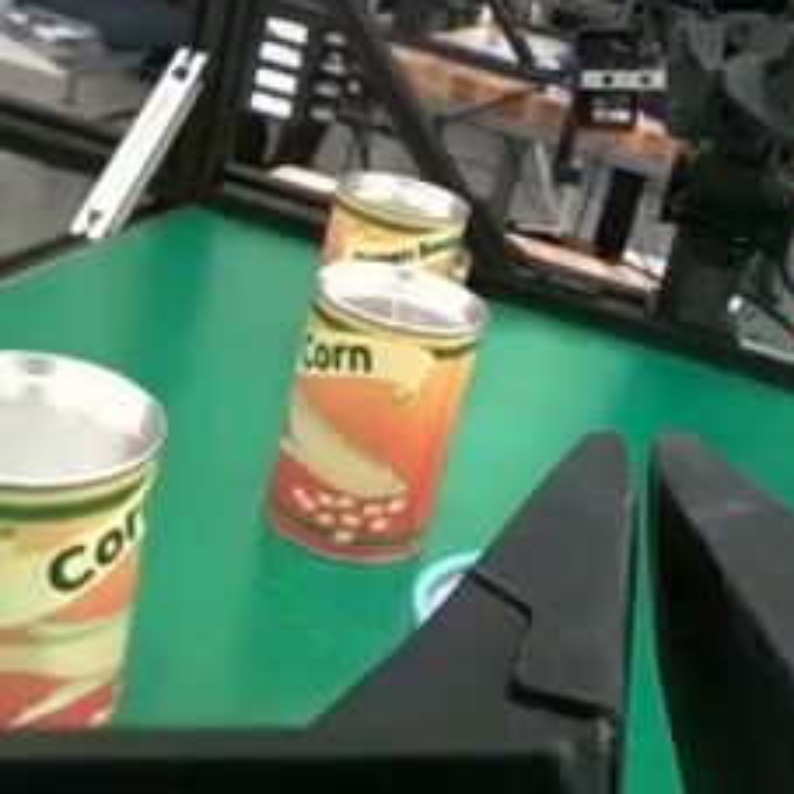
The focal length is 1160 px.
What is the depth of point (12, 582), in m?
0.26
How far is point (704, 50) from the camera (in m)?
0.56
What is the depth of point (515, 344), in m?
0.71
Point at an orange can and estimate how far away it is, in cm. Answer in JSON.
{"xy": [400, 218], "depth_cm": 52.6}
